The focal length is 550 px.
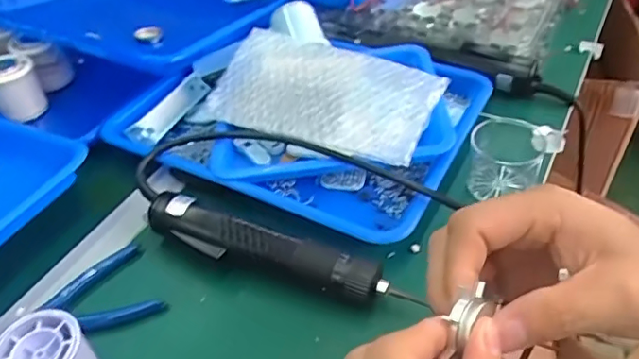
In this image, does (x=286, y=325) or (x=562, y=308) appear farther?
(x=286, y=325)

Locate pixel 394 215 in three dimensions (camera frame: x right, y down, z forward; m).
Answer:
(0.066, 0.032, 0.482)

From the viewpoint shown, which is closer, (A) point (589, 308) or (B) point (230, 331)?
(A) point (589, 308)

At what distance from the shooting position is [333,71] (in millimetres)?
541

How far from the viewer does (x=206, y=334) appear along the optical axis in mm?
411

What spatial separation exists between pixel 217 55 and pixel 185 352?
0.344 metres

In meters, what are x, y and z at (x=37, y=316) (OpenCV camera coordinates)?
(-0.190, 0.093, 0.370)

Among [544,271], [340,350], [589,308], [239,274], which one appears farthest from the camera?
[239,274]

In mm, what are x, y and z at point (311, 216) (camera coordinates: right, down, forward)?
(-7, 31, 453)

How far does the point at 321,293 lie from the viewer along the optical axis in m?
0.411

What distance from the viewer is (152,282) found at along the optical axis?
0.448 metres

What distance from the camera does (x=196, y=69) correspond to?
0.625 m

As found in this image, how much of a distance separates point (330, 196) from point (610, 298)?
0.285 metres

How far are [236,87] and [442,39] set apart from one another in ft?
0.834

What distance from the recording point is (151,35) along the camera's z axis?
63.6 cm

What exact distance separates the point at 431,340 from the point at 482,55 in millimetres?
420

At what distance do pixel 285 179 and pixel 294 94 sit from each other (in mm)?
89

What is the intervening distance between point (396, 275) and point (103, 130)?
1.096 ft

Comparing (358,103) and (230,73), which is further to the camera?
(230,73)

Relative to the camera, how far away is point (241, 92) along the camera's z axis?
0.550 m

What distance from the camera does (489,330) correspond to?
0.239m

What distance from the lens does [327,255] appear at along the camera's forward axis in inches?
16.23

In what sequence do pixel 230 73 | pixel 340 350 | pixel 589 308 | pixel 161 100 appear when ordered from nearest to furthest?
pixel 589 308
pixel 340 350
pixel 230 73
pixel 161 100
